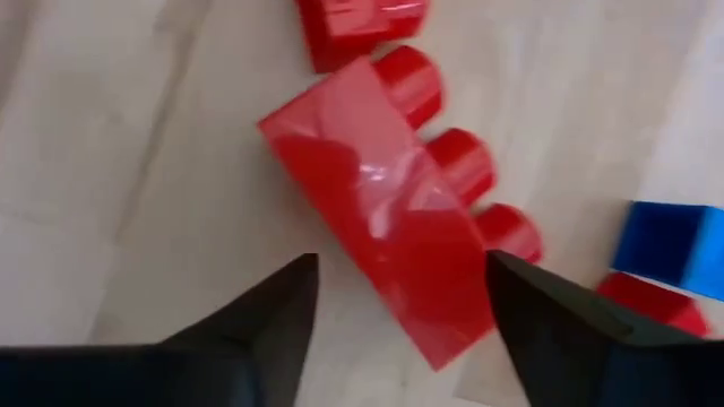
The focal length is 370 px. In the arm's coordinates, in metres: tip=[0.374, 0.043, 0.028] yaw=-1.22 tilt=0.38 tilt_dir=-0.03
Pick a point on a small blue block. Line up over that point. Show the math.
Small blue block: pixel (670, 252)
Spot straight below the gripper: (401, 266)
Gap right in the image ≈ 0.108 m
Gap up in the image ≈ 0.000 m
Image right, in the arm's axes = (cos(yaw), sin(yaw)) = (cos(-1.22), sin(-1.22)) = (0.344, -0.939)
Image up, in the arm's axes = (-sin(yaw), cos(yaw)) = (0.939, 0.344)
Move = gap right × image right + gap up × image up = 0.108 × (0.344, -0.939) + 0.000 × (0.939, 0.344) = (0.037, -0.101) m
New position = tip + move = (0.374, 0.043) + (0.037, -0.101) = (0.411, -0.058) m
Distance to move = √(0.037² + (-0.101)²) = 0.108 m
Lined up before the move (within 0.02 m)? 0.108 ≥ 0.02, so no
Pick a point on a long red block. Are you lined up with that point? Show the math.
Long red block: pixel (347, 24)
Spot straight below the gripper: (401, 266)
Gap right in the image ≈ -0.016 m
Gap up in the image ≈ 0.072 m
Image right, in the arm's axes = (cos(yaw), sin(yaw)) = (cos(-1.22), sin(-1.22)) = (0.344, -0.939)
Image up, in the arm's axes = (-sin(yaw), cos(yaw)) = (0.939, 0.344)
Move = gap right × image right + gap up × image up = -0.016 × (0.344, -0.939) + 0.072 × (0.939, 0.344) = (0.062, 0.040) m
New position = tip + move = (0.374, 0.043) + (0.062, 0.040) = (0.436, 0.083) m
Distance to move = √(0.062² + 0.040²) = 0.074 m
Lined up (within 0.02 m)? 0.074 ≥ 0.02, so no
